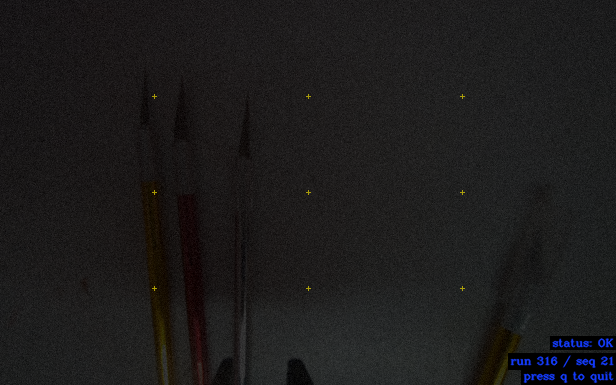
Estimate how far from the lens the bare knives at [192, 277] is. It's roughly 0.122 m from the lens.
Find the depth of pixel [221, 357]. Depth: 0.130 m.
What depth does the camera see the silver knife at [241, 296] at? It's roughly 0.129 m from the lens.
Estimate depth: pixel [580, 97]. 0.138 m, roughly.
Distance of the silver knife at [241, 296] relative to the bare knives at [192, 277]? Just about 0.022 m.
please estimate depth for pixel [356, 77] It's roughly 0.128 m from the lens.
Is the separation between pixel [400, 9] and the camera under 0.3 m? yes
